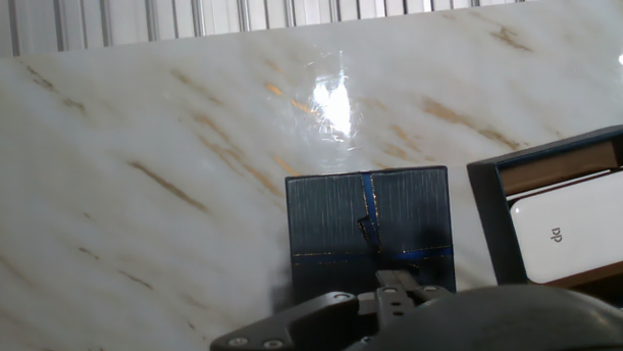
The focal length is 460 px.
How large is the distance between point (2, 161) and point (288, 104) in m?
0.287

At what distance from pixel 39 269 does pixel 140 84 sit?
0.209 metres

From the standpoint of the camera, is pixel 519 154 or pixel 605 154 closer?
pixel 519 154

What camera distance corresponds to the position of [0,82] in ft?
1.502

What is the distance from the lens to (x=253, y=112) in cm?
45.7

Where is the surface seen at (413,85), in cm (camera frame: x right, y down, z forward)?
(10.1, -8.9, 45.6)

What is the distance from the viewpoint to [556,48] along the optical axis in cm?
45.5

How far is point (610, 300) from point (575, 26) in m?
0.261

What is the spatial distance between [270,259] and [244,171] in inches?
3.58

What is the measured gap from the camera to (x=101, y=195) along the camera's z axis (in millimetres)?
458

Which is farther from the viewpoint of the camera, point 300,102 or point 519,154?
point 300,102

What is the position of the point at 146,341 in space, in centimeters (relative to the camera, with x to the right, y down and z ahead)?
(-16.3, 16.4, 45.9)

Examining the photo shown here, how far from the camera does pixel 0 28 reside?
457 millimetres

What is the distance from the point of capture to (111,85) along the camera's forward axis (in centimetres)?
45.7

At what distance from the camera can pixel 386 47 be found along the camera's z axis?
1.496 ft

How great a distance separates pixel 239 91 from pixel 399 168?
0.571 ft

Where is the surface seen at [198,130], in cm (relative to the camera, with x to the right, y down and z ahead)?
(-11.2, -4.5, 45.7)

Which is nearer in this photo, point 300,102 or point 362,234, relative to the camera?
point 362,234

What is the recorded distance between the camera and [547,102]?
0.456 m

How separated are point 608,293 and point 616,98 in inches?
7.66

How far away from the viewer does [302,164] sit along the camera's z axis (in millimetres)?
457
